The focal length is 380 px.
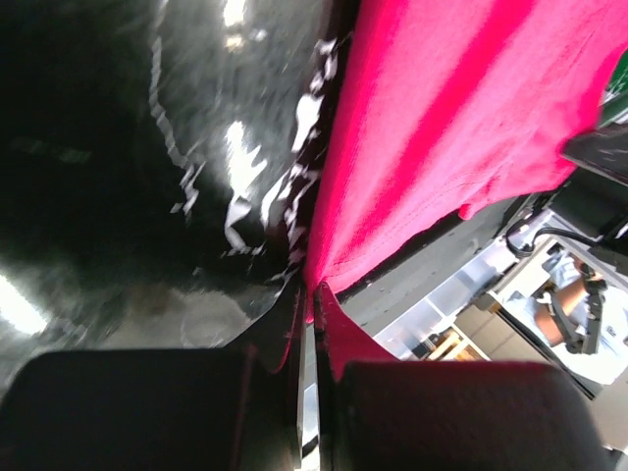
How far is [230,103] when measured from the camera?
7.2 cm

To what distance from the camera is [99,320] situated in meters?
0.090

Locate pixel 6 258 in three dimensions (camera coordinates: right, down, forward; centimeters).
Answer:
(-5.2, 0.3, 6.4)

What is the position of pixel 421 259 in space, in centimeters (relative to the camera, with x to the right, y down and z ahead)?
(7.2, 1.4, 26.0)

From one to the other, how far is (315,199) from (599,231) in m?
0.360

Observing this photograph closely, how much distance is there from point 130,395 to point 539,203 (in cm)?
41.6

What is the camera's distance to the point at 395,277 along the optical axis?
247 mm

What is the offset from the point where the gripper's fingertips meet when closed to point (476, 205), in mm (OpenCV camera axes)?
(97, -39, 77)

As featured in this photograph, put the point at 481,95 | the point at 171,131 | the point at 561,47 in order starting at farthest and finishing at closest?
the point at 561,47 → the point at 481,95 → the point at 171,131

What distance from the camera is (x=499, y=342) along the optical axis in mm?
4989

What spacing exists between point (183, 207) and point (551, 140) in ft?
0.750

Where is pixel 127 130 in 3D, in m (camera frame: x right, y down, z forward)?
(-0.031, -0.018, 0.063)

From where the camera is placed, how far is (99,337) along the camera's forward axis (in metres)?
0.094

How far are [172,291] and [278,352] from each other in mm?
40

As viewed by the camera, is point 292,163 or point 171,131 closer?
point 171,131

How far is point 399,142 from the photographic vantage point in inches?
4.42

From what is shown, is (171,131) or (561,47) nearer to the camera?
(171,131)

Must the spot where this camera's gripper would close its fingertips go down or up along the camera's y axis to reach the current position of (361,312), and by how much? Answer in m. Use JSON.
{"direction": "down", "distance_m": 0.029}

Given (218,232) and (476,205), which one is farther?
(476,205)

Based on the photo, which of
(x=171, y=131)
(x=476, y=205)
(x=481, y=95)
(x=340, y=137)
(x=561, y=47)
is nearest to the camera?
(x=171, y=131)

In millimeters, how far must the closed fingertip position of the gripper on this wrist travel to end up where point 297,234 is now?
32

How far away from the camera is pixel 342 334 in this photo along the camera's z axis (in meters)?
0.090

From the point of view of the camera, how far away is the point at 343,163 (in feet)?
0.323

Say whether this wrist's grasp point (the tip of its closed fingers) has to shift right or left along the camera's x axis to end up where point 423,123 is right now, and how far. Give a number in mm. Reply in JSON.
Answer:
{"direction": "right", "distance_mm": 34}

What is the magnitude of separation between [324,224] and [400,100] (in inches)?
1.58

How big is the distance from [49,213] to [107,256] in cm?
1.7

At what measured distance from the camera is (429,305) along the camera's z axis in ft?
1.482
